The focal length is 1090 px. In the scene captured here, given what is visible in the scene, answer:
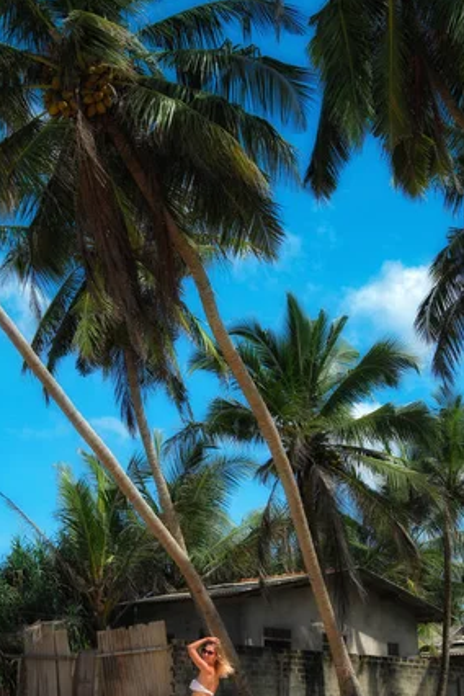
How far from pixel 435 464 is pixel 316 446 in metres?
6.28

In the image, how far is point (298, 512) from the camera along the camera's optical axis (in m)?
17.1

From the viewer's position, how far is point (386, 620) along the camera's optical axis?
2773 centimetres

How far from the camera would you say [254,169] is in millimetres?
15086

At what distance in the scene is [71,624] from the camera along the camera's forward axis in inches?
848

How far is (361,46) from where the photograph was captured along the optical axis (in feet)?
50.0

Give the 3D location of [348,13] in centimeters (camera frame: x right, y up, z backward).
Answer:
(161, 460, -1505)

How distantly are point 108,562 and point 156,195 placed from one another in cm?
933

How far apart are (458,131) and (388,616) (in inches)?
570

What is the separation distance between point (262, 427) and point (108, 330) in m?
5.09

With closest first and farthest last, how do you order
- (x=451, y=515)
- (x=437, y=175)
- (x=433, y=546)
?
1. (x=437, y=175)
2. (x=451, y=515)
3. (x=433, y=546)

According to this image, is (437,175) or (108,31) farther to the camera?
(437,175)

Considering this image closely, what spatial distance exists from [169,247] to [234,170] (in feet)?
5.49

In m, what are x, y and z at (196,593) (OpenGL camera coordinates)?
(-0.59, -4.11, -18.22)

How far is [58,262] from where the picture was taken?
1770 centimetres

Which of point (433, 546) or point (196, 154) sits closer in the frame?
point (196, 154)

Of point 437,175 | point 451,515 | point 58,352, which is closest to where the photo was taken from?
point 437,175

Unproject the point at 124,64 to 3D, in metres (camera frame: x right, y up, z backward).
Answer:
(-1.48, 3.93, -15.08)

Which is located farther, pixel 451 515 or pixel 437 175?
pixel 451 515

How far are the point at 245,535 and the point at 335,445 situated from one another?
5.40 meters

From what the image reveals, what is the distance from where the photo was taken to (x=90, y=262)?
16097 millimetres

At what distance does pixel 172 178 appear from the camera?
53.2 feet

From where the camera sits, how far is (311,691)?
23020 mm
